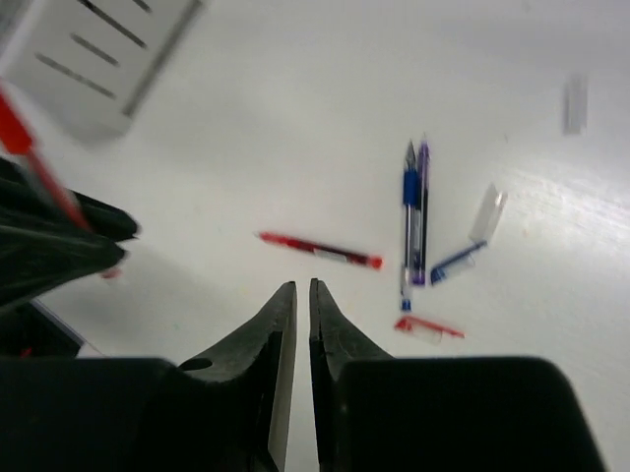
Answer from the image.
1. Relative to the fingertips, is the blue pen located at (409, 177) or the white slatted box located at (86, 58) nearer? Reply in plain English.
The blue pen is nearest.
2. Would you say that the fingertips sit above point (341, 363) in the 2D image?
Yes.
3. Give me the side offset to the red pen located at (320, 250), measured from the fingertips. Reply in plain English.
It's 0.9 cm right.
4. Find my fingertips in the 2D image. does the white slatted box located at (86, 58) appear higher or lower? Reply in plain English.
The white slatted box located at (86, 58) is higher in the 2D image.
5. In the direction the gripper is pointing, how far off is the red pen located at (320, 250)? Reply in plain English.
Close to 12.8 cm.
